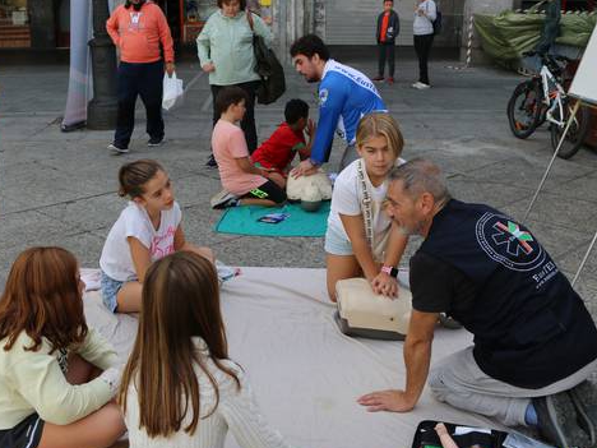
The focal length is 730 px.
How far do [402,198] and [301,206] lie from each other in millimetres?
3363

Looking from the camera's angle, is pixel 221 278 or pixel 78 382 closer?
pixel 78 382

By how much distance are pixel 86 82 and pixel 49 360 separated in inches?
302

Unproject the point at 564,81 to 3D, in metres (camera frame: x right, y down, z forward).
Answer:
(3.13, -1.68, 9.00)

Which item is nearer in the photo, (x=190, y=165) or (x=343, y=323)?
(x=343, y=323)

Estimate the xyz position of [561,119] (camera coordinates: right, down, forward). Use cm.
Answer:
(287, -114, 831)

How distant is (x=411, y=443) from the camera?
2908mm

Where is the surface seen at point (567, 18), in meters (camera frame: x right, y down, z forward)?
(4.68, -3.58, 13.36)

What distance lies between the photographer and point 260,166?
660cm

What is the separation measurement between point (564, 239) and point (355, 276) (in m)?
2.02

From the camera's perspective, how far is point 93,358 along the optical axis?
2.81 m

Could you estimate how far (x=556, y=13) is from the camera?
1240 centimetres

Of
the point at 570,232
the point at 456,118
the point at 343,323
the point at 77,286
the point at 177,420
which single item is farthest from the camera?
the point at 456,118

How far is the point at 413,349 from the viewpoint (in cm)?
285

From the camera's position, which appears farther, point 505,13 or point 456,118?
point 505,13

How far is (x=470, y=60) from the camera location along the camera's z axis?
16792 millimetres

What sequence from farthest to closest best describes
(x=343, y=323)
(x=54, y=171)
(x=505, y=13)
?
(x=505, y=13)
(x=54, y=171)
(x=343, y=323)

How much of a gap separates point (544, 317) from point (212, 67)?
5160 mm

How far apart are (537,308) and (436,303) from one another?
0.37 metres

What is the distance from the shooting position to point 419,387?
3009mm

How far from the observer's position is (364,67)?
16479 millimetres

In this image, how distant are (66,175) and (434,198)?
531 centimetres

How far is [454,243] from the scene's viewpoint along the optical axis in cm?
267
